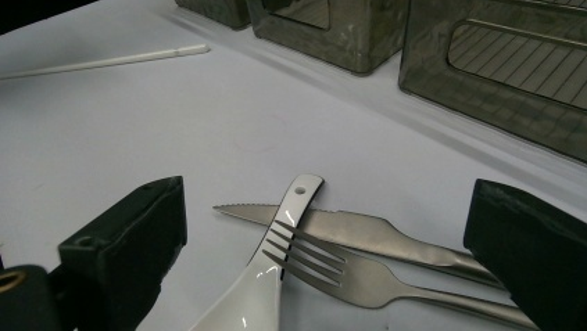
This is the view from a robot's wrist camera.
Prompt: What depth would a depth sensor at the camera report for point (x=190, y=140) in cm? Use a full sentence.
Response: The photo places point (x=190, y=140) at a depth of 22.6 cm.

Prompt: Looking at this photo, is point (x=415, y=17) farther from the camera than point (x=289, y=121)? Write 1 for yes and 0 for no.
Response: 0

Prompt: Report the depth value at point (x=218, y=20). Answer in cm. Use a full sentence.
Response: Measured from the camera, point (x=218, y=20) is 35.6 cm away.

Prompt: How far apart, point to point, are point (x=415, y=17) and point (x=218, y=20) in cm? Use a full sentence.
Response: Going straight from point (x=415, y=17) to point (x=218, y=20) covers 25.0 cm.

Prompt: Point (x=253, y=251) is how far from the camera in cm? Use a full sentence.
Response: The camera is separated from point (x=253, y=251) by 16.0 cm.

